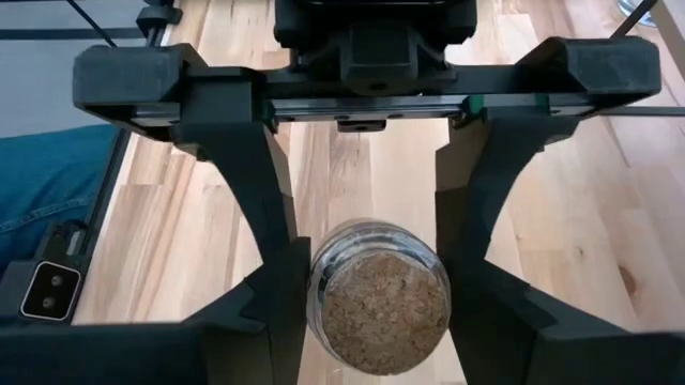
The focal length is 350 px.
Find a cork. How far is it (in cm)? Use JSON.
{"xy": [383, 311], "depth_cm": 8.4}
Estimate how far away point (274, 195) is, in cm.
11.4
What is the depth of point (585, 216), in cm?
33.7
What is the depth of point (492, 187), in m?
0.118
